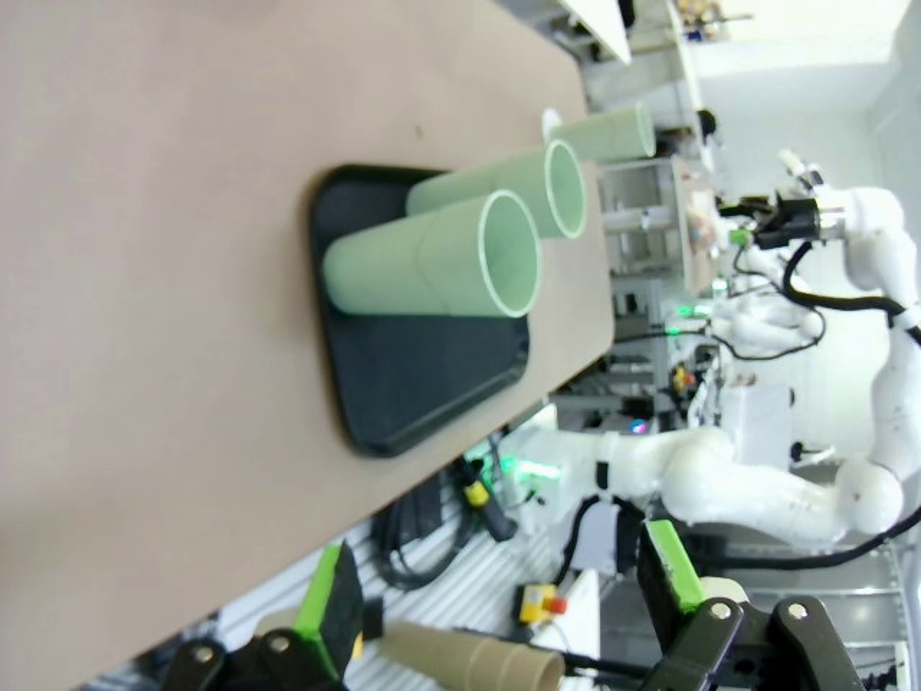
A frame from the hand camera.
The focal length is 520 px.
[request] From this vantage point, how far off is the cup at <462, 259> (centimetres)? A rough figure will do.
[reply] 33 centimetres
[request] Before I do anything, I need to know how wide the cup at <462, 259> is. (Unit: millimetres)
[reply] 73 millimetres
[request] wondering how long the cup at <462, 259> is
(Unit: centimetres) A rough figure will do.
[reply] 17 centimetres
